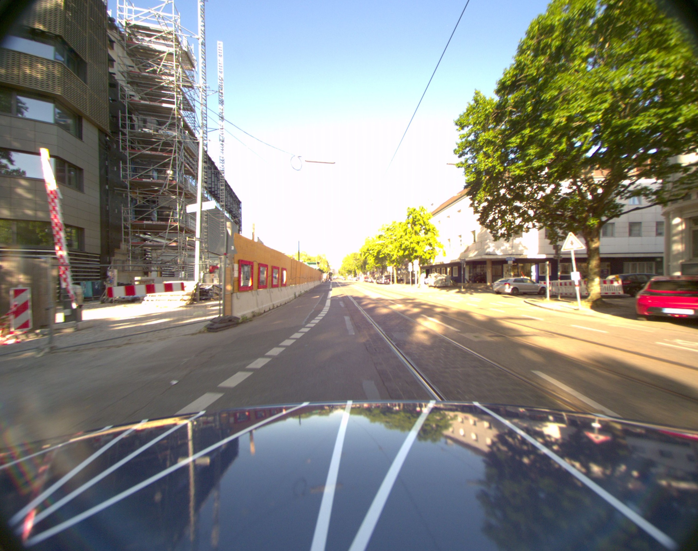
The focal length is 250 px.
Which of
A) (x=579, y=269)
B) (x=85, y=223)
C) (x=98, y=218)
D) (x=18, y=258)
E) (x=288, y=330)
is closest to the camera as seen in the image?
(x=288, y=330)

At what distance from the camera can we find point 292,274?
1821 cm

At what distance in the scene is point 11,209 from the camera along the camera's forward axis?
11986 millimetres

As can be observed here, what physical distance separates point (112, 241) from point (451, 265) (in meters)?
35.0

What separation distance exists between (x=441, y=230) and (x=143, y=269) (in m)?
35.7

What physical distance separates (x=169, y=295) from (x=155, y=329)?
90.1 inches

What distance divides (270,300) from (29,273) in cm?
726

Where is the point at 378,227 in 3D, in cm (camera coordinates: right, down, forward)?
(538, -969, 4710)

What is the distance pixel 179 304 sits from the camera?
1266 centimetres

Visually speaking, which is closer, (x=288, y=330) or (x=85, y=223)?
(x=288, y=330)

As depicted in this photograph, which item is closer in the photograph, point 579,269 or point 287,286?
point 287,286

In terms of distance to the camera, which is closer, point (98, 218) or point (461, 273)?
point (98, 218)

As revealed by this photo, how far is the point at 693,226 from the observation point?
38.5 feet

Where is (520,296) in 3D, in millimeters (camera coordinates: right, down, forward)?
(13776, 1501, 19896)

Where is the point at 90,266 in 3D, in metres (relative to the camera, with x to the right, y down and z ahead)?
(-15.76, -0.70, 14.85)

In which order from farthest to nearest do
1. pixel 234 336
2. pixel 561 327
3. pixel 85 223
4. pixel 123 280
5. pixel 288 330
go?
pixel 123 280 > pixel 85 223 > pixel 561 327 > pixel 288 330 > pixel 234 336

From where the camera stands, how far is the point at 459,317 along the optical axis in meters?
10.1

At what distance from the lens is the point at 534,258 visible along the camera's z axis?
23900 mm

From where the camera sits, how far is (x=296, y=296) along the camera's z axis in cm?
1878

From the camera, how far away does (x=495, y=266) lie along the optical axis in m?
28.2

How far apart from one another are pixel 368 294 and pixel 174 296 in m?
17.4

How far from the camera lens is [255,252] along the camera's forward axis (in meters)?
9.87

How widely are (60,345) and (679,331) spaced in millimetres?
17101
